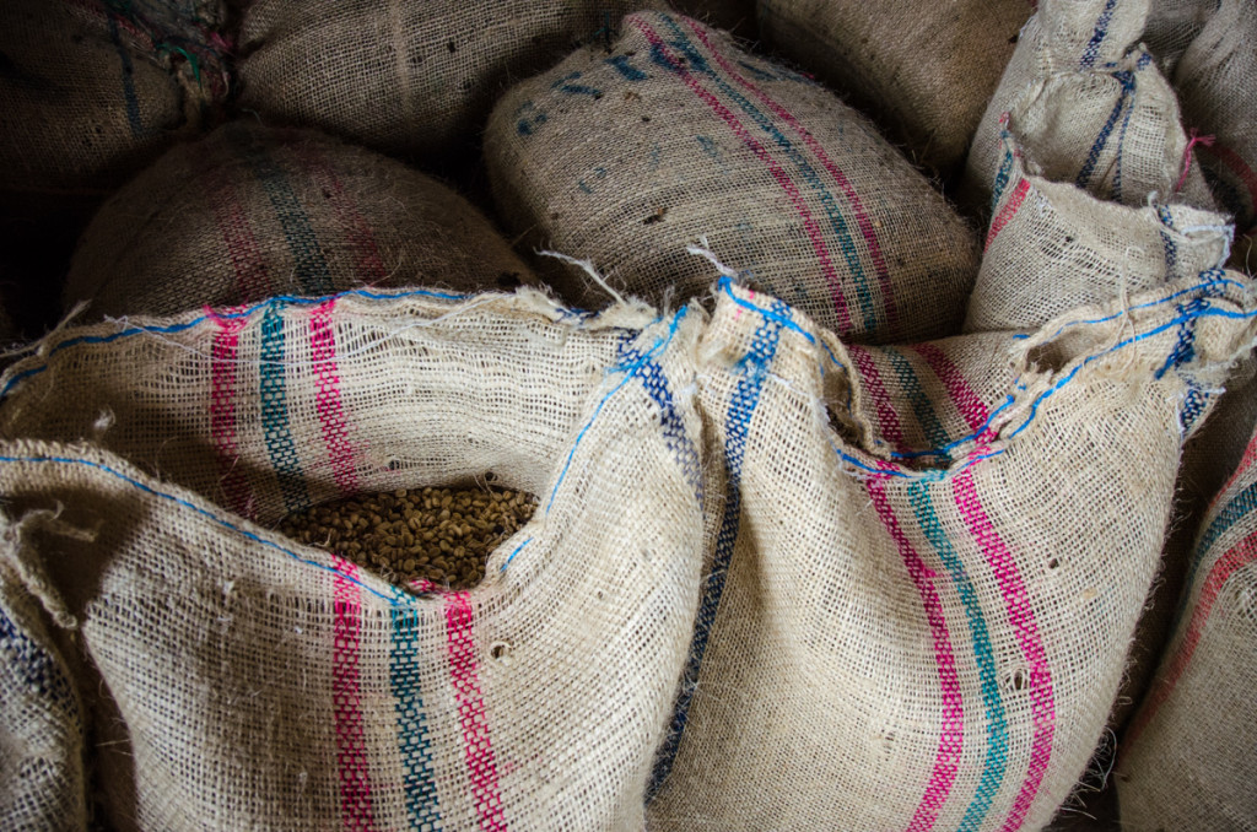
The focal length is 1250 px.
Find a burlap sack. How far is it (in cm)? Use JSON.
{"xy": [723, 183], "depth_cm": 149.2}
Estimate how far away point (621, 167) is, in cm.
153.5
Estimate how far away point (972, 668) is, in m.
1.197
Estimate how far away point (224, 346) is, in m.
1.223
